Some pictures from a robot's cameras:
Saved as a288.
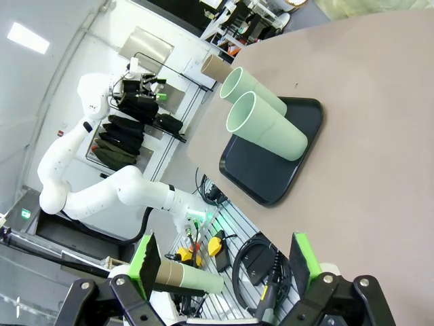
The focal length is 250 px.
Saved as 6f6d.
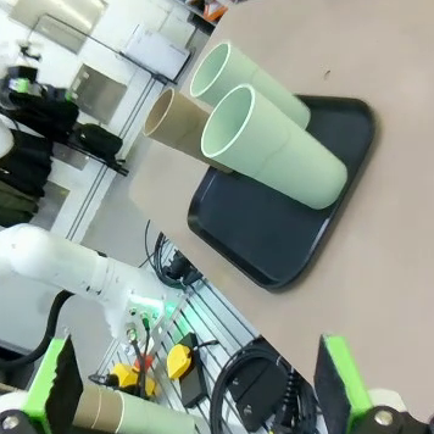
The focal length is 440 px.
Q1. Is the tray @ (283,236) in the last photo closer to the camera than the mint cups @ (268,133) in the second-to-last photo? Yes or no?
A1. No.

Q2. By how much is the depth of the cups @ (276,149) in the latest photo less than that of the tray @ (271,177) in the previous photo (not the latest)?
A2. 118 millimetres.

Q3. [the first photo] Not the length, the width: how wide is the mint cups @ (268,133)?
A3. 76 millimetres.

